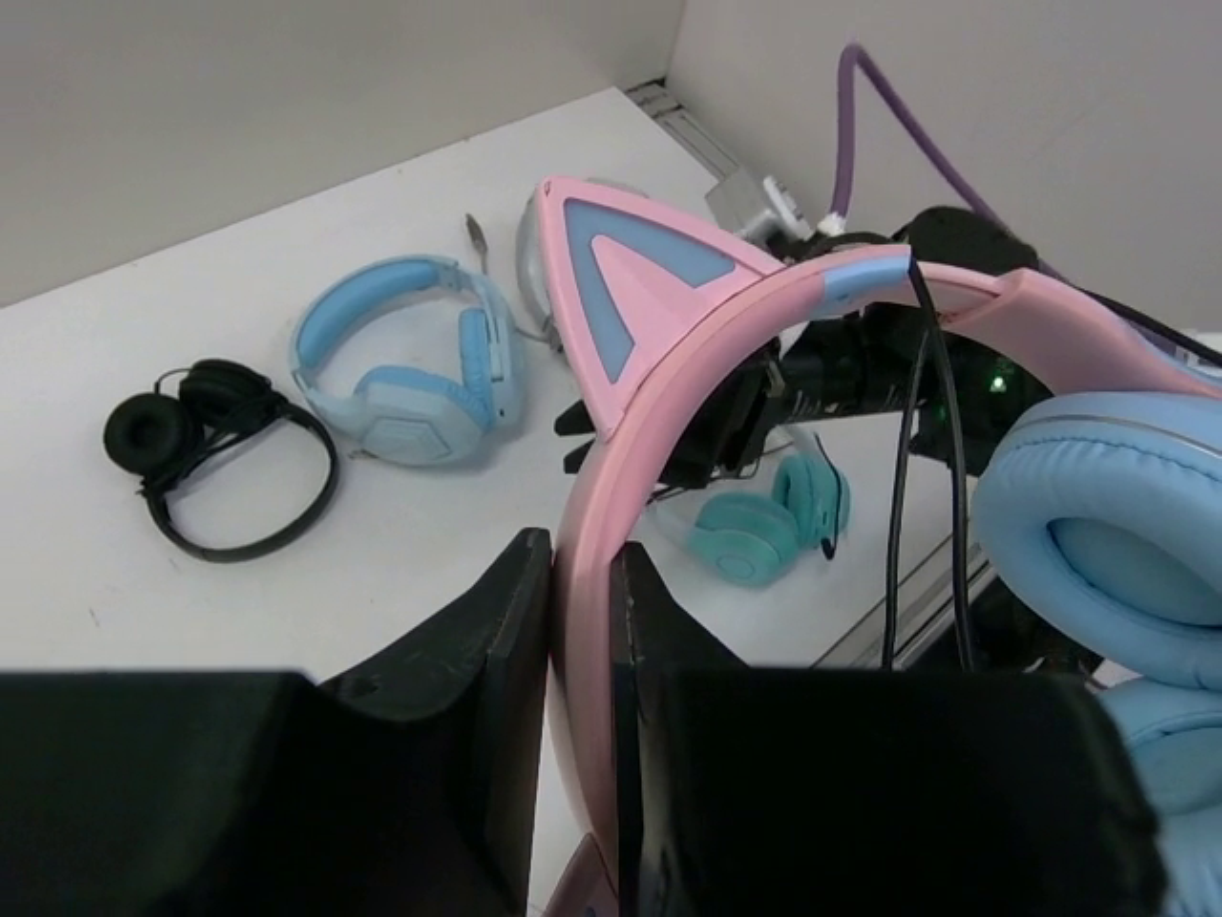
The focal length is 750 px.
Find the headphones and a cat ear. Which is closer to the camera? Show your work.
Headphones: pixel (409, 415), depth ≈ 59.3 cm
Cat ear: pixel (638, 268), depth ≈ 14.1 cm
Compare the depths: 14.1 < 59.3
Closer to the camera: cat ear
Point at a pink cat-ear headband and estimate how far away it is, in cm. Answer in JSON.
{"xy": [663, 300], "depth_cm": 14.0}
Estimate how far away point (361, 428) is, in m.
0.61
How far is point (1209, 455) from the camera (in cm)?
15.5
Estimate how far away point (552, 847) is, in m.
0.54
